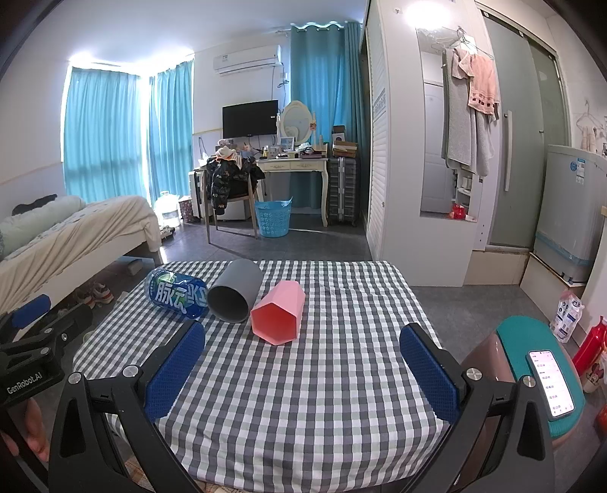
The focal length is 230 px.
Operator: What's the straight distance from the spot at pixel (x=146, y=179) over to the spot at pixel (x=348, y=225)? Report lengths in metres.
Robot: It's about 3.19 m.
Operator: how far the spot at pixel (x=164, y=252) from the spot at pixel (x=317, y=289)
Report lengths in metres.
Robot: 2.00 m or so.
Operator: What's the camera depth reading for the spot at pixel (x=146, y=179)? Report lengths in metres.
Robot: Depth: 3.02 m.
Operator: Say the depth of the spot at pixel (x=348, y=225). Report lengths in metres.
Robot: Maybe 2.45 m.
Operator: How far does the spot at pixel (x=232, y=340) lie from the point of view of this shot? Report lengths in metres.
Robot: Roughly 0.31 m.
